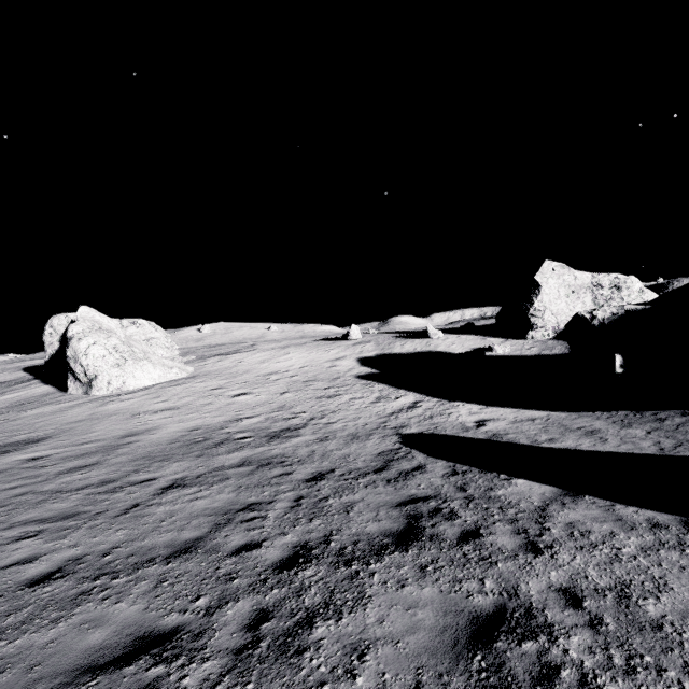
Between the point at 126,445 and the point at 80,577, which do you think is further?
the point at 126,445

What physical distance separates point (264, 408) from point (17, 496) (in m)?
11.3

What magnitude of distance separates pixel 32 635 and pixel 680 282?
10613cm

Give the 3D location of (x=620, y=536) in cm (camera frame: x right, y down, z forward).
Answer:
(486, 338, 606)

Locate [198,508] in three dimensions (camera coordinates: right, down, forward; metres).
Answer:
(-3.49, 3.93, 8.25)

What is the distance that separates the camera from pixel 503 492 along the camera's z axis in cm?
838

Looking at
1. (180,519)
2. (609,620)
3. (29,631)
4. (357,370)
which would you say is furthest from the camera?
(357,370)

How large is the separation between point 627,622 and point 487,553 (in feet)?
6.36

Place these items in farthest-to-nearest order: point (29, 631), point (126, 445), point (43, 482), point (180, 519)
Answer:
point (126, 445) → point (43, 482) → point (180, 519) → point (29, 631)

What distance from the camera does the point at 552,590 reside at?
4734mm

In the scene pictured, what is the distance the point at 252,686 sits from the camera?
3525 millimetres

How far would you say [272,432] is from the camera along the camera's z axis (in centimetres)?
1543

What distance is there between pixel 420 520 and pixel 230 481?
5.64 metres

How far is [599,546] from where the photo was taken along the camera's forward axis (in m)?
5.79

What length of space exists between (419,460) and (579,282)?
30.4m

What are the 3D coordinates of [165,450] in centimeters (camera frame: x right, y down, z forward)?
(-700, 414, 1346)

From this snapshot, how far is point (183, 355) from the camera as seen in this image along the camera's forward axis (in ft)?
131

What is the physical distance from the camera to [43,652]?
4.11m

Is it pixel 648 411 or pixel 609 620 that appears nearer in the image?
pixel 609 620

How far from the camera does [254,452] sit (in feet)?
41.8

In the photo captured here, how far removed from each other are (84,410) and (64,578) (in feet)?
66.2

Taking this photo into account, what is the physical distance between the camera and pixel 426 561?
562 cm

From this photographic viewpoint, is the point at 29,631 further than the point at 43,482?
No
